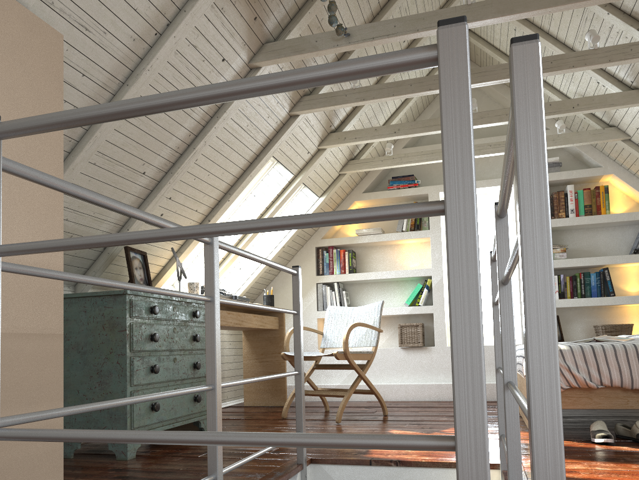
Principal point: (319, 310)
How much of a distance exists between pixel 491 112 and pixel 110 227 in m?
2.45

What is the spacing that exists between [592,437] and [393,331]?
2537 mm

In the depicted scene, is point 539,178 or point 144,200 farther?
point 144,200

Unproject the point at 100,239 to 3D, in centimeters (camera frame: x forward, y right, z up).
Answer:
(70, -28, 9)

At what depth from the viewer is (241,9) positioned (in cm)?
241

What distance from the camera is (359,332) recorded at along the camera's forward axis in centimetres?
389

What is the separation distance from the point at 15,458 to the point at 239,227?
1.31 m

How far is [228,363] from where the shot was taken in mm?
4734

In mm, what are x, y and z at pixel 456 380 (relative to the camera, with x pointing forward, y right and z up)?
(562, 140, -70)

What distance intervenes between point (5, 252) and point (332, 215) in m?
0.46

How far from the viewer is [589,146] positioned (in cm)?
440

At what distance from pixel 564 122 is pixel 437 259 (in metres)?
1.47

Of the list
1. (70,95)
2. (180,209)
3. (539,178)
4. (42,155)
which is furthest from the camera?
(180,209)

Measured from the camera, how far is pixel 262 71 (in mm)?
2758

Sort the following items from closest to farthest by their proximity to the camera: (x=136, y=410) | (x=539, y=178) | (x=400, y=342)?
(x=539, y=178) < (x=136, y=410) < (x=400, y=342)

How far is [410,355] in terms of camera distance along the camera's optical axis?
472cm

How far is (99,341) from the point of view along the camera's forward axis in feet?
8.30

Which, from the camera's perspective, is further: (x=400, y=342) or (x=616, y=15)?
(x=400, y=342)

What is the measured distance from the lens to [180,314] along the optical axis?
2921 mm

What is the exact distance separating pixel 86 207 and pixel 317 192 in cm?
216

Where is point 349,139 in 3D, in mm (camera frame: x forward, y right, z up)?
(3789, 209, 1189)

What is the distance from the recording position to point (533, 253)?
0.61 meters

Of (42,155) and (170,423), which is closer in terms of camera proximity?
(42,155)
